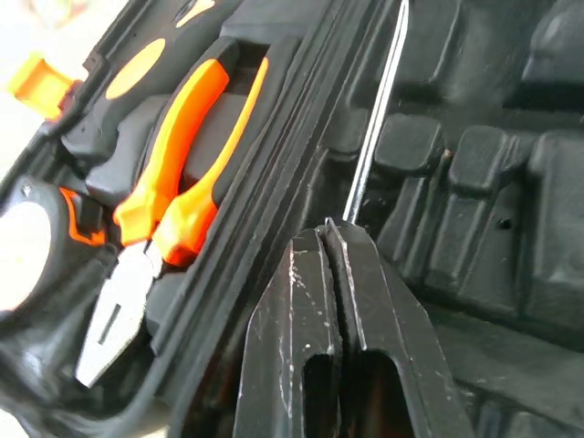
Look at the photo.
What is the distance between the camera and the screwdriver at (373, 118), in meters? Answer in a sentence. The range from the camera to the screwdriver at (373, 118) is 0.115 m.
How far is the spot at pixel (391, 178) from me, looking through this camera, in meters? Answer in a sentence. The camera sees the spot at pixel (391, 178) at a depth of 0.107 m.
How far does the camera sit from the spot at pixel (78, 351), in meters? Answer in a sentence. The spot at pixel (78, 351) lies at roughly 0.132 m from the camera.
how far between the screwdriver at (373, 118) and the spot at pixel (391, 178)
I need it in meters. Answer in a sentence. The distance of the screwdriver at (373, 118) from the spot at pixel (391, 178) is about 0.022 m.
